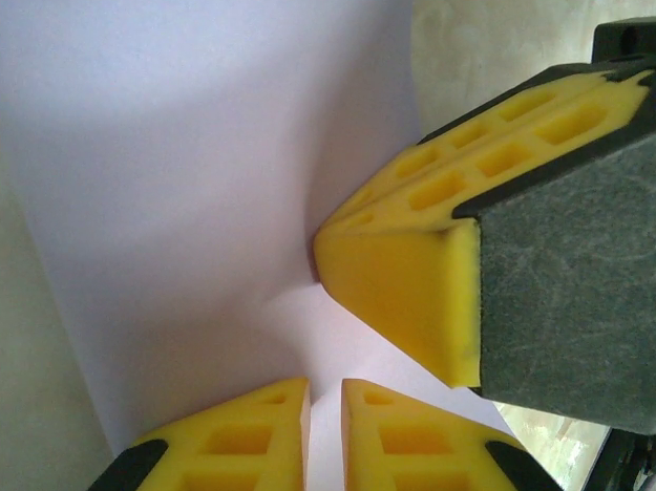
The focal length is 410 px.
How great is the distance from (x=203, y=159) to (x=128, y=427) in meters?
0.048

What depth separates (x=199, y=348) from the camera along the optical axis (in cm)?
7.7

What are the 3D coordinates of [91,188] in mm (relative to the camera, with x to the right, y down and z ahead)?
(-36, -9, 62)

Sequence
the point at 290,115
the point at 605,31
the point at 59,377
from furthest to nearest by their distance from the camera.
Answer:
1. the point at 605,31
2. the point at 290,115
3. the point at 59,377

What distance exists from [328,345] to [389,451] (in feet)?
0.106

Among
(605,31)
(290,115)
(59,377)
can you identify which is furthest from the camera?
(605,31)

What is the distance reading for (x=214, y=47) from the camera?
7.2 centimetres

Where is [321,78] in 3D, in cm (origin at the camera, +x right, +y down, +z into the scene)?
(-0.1, -3.6, 8.9)

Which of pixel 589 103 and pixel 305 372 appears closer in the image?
pixel 589 103

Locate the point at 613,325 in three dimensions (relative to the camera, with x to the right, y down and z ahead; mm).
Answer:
(44, 12, 63)

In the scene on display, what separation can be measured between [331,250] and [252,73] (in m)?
0.037

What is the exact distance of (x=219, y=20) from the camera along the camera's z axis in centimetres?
7.3

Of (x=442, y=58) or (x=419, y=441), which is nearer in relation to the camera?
(x=419, y=441)

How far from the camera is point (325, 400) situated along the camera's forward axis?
0.101 metres

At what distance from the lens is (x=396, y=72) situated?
4.11 inches

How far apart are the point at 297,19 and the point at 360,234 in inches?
1.81

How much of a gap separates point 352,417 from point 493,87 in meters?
0.116

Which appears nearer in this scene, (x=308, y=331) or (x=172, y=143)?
(x=172, y=143)

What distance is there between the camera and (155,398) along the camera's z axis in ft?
0.239

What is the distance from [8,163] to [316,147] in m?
0.055

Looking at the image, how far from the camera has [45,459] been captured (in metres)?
0.062

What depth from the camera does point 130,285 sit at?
0.222 ft

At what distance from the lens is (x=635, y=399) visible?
0.069 metres
